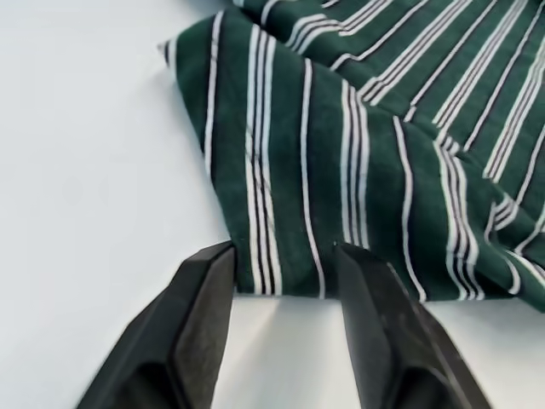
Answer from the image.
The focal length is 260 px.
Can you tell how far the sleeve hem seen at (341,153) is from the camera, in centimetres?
11.6 cm
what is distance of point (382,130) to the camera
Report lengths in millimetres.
118 mm
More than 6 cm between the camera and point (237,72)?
Yep
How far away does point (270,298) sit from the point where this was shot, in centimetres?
11.1 cm
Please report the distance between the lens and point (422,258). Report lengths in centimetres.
11.6 cm
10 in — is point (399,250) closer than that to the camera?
Yep
